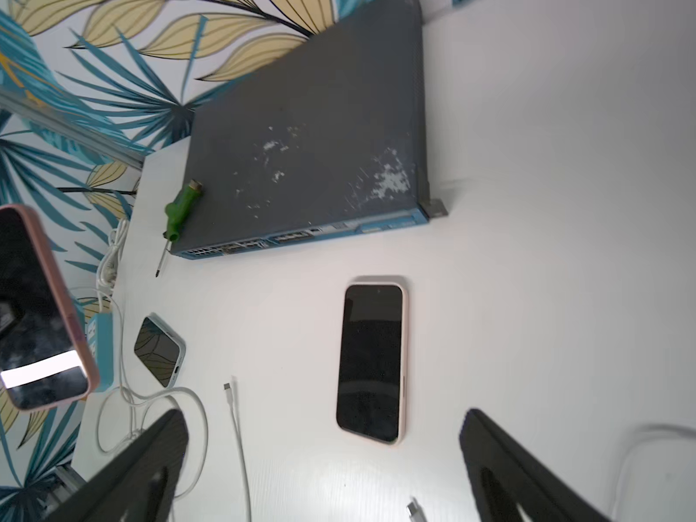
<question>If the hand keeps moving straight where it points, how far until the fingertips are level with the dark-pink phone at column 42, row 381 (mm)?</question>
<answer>87 millimetres</answer>
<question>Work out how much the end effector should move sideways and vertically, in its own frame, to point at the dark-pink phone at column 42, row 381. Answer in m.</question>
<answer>left by 0.202 metres, down by 0.081 metres</answer>
